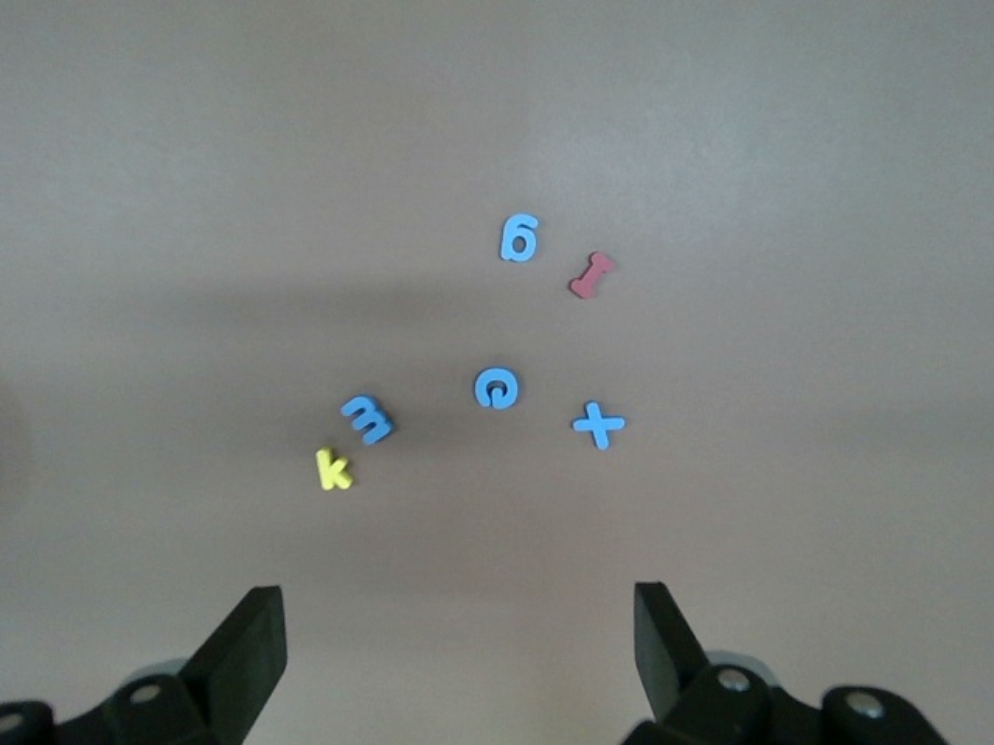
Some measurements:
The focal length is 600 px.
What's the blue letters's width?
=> 3.6 centimeters
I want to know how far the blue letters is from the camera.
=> 48.2 centimeters
